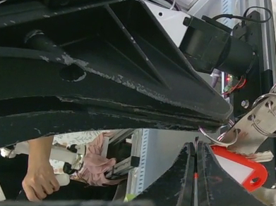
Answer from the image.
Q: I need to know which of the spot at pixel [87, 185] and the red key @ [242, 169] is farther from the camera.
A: The spot at pixel [87, 185]
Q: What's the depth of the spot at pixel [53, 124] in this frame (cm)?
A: 13.9 cm
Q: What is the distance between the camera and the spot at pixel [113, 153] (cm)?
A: 108.5 cm
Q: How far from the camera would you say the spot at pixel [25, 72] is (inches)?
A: 4.5 in
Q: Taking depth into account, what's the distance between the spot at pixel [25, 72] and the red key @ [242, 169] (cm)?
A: 11.8 cm
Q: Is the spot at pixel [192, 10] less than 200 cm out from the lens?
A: Yes
